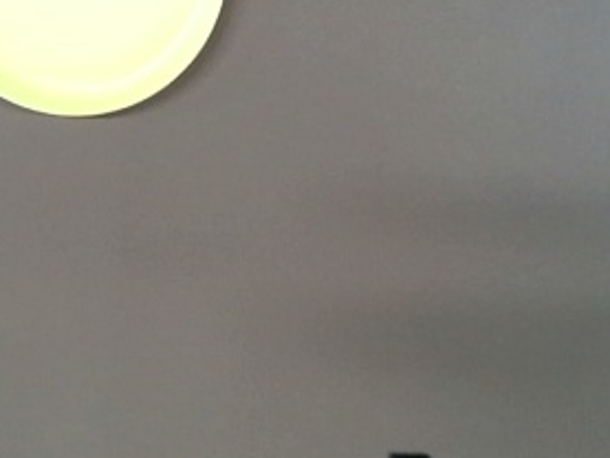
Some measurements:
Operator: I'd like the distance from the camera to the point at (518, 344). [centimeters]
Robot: 59.2
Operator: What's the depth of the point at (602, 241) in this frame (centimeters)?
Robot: 58.0
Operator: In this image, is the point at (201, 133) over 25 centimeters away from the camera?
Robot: yes
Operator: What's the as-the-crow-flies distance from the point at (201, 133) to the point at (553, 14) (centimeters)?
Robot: 23.1
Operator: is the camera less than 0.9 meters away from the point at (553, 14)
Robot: yes
